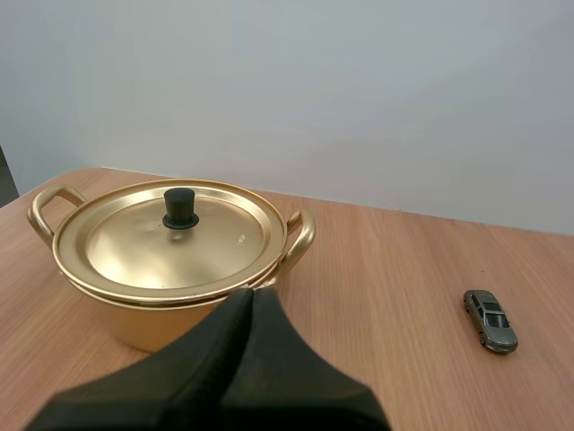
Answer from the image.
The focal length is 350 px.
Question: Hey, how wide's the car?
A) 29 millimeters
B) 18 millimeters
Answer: A)

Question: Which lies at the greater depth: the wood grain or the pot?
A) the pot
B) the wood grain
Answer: B)

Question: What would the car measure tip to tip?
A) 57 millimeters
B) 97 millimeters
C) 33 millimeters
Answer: A)

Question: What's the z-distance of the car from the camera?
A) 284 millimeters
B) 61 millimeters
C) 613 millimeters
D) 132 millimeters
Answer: A)

